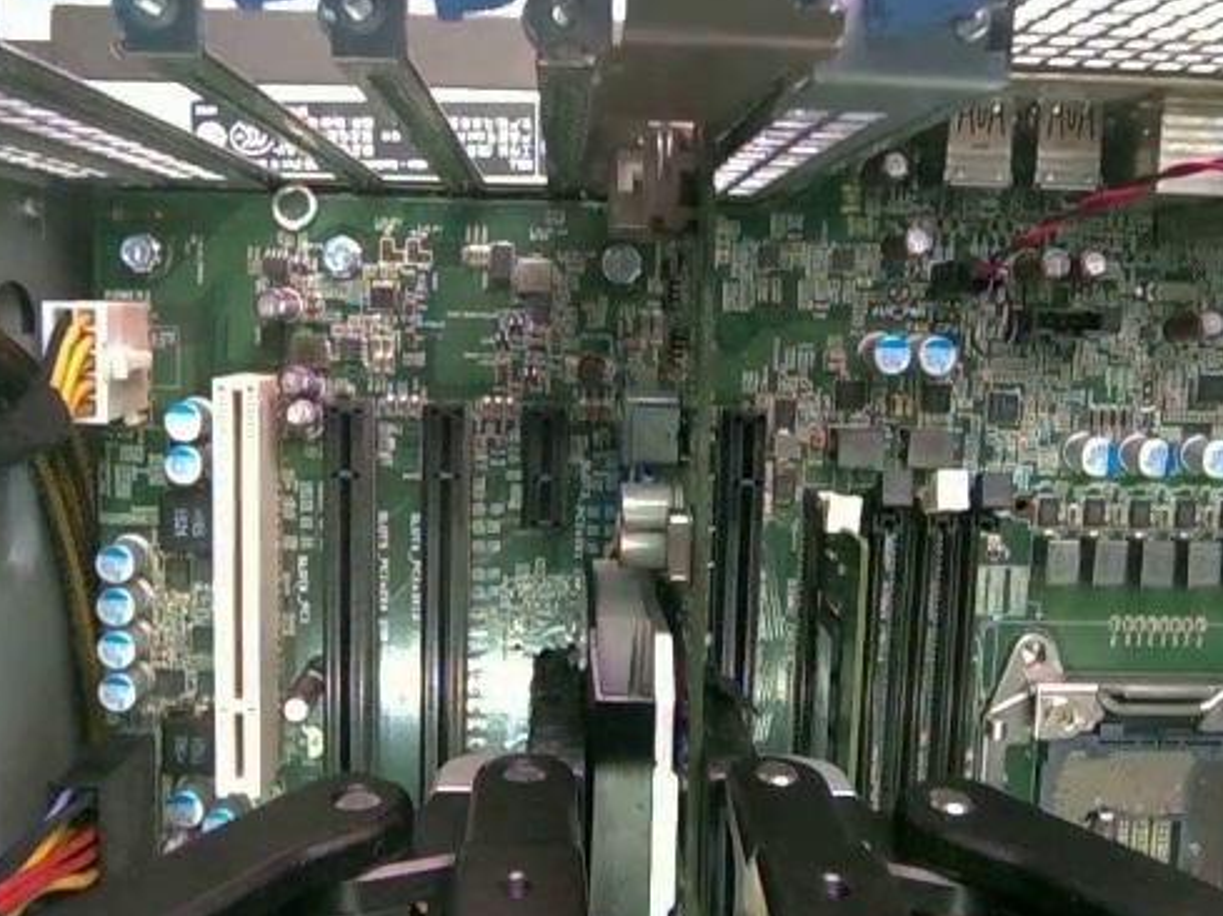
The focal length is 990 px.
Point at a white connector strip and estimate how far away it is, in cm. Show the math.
Position in the image: (246, 529)
Edge pixels: (213, 587), (275, 586)
Span in the image = sqrt((275 - 213)^2 + (587 - 586)^2) = 62 px
True span: about 1.2 cm
Distance from the camera = focal length * true span / span in the image = 990 * 1.2 / 62 = 19.2 cm
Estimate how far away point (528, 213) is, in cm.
20.6
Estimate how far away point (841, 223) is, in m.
0.207
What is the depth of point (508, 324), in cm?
20.7
